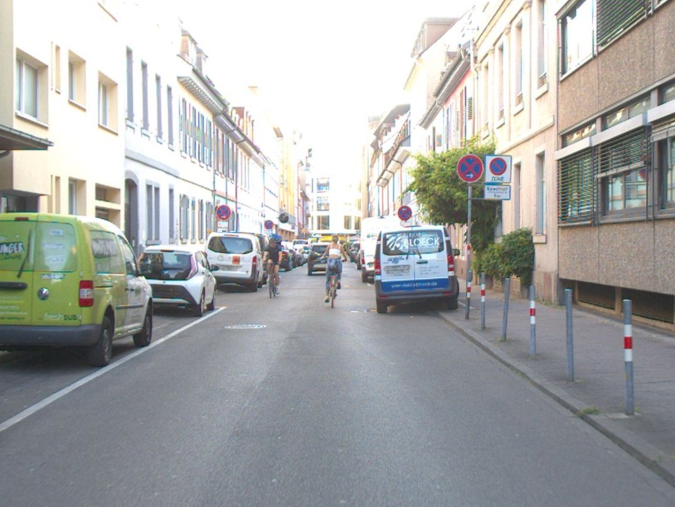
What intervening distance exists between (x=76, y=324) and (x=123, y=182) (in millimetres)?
18319

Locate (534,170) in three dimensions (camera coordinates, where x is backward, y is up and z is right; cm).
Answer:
(-2553, 202, 501)

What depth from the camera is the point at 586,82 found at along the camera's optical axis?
20.0 metres

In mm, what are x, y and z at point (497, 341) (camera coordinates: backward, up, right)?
(-15146, -1266, 2405)

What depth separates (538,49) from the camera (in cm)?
2523

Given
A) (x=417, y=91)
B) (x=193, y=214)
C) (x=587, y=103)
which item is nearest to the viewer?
(x=587, y=103)

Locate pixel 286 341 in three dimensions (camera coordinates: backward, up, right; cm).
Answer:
(-1547, -128, -78)

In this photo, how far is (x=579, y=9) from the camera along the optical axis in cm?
2060

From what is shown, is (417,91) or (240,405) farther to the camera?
(417,91)

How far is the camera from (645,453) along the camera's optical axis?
7.33 metres

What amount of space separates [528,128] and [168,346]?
14184 mm

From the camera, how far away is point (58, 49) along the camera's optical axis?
23.7 meters

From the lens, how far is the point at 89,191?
26.1 m

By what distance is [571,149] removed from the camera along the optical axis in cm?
2091

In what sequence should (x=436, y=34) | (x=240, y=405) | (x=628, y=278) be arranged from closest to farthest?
1. (x=240, y=405)
2. (x=628, y=278)
3. (x=436, y=34)

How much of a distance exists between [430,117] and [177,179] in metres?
18.1

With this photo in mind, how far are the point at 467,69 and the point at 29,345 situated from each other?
1109 inches

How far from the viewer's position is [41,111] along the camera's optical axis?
21.8 m

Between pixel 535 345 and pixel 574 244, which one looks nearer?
pixel 535 345

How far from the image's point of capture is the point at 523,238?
25.7m

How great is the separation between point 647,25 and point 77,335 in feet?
32.6

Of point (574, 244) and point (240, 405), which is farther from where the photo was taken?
point (574, 244)

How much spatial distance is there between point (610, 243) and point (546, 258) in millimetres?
5902
